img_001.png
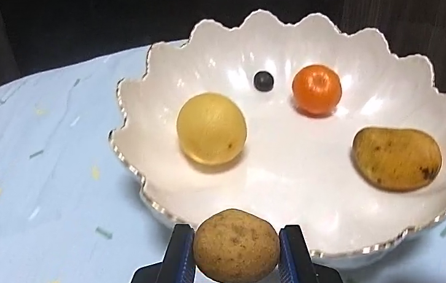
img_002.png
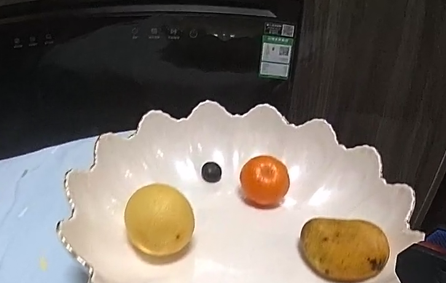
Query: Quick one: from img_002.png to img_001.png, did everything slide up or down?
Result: up
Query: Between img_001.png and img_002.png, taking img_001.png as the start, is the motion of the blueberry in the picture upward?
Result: no
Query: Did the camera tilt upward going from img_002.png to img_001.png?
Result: no
